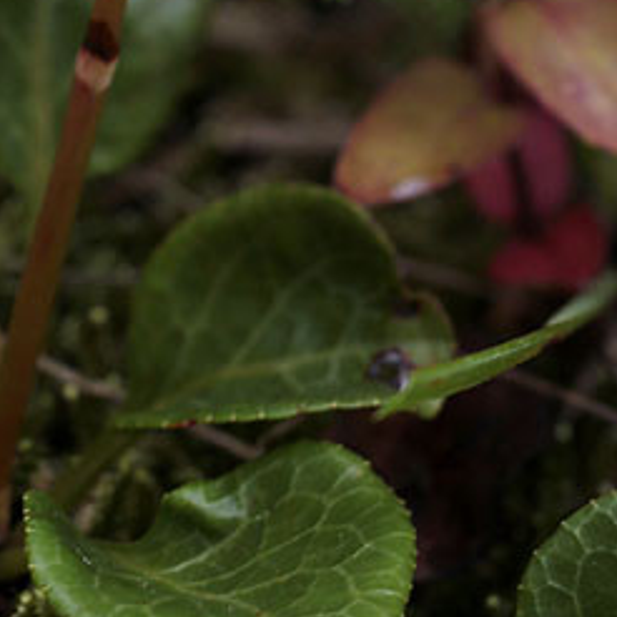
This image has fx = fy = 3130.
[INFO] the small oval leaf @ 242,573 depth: 6 in
